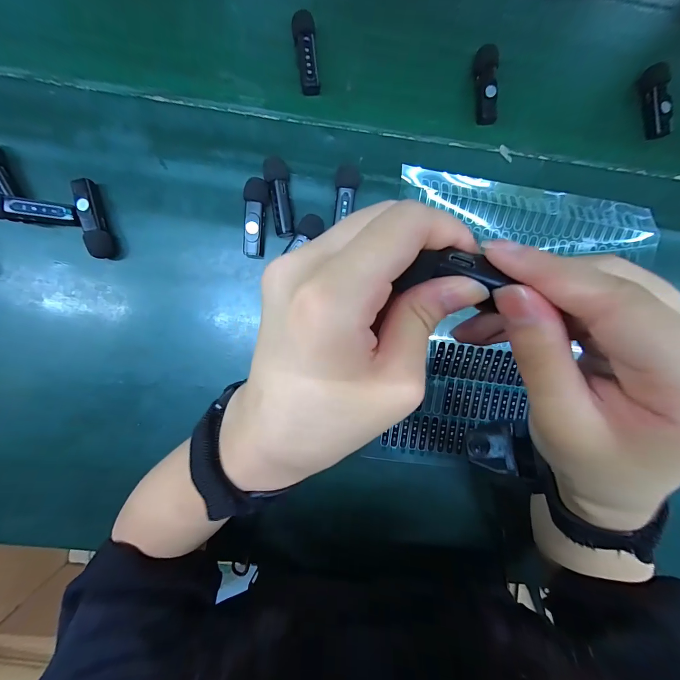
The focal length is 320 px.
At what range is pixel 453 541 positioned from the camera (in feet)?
0.964

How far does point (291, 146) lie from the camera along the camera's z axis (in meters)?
0.283

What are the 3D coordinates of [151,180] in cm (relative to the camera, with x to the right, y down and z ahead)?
(-16.2, -13.7, 27.8)

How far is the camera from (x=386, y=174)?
0.955 ft

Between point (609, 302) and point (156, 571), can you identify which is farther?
point (156, 571)

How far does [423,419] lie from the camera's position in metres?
0.306

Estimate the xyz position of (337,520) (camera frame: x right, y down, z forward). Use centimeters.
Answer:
(-0.3, 18.2, 32.7)

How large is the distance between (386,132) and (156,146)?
0.204 m

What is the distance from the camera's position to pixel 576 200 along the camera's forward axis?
0.294m

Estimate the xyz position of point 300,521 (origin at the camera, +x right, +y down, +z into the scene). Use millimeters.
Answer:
(-39, 180, 321)

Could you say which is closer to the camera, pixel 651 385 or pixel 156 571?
pixel 651 385

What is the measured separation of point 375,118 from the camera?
0.310 m

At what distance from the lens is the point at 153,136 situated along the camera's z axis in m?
0.277

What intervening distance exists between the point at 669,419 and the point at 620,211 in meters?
0.298

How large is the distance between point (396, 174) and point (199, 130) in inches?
6.89

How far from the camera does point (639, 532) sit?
15.5 cm

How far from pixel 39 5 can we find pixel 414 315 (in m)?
1.833

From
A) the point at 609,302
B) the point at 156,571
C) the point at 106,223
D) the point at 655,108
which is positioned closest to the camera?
the point at 609,302

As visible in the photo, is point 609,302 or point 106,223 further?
point 106,223

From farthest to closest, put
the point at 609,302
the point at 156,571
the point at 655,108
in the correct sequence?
the point at 655,108
the point at 156,571
the point at 609,302

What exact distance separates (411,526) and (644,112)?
46.5cm

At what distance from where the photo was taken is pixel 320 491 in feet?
1.090

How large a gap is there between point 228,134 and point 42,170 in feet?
0.530
